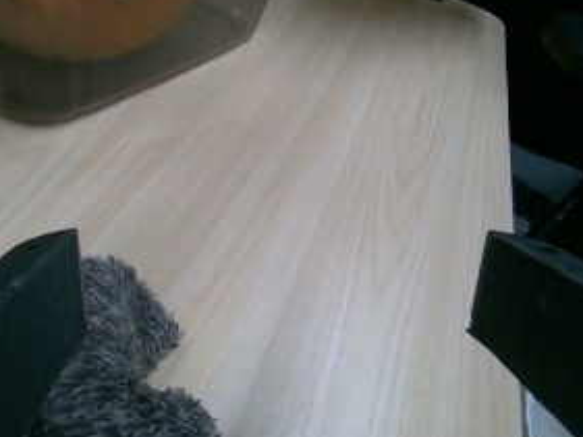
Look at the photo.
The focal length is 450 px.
If I'm looking through this camera, how far away is the point at 480,25? [m] Answer: 0.477 m
If I'm looking through this camera, how far away is the point at 210,392? [m] Answer: 0.155 m
Which has the larger depth value, the point at 279,114 or the point at 154,23? Answer: the point at 279,114
Identify whichever of the point at 465,139 and the point at 54,326 lies farther from the camera. Answer: the point at 465,139
what is distance of the point at 581,73 to the camera
[m] Answer: 0.377 m
How far is the point at 480,25 located from the point at 279,114? [m] Answer: 0.313 m
Please determine how far apart the point at 465,139 and the point at 54,326 are. [m] Answer: 0.305 m
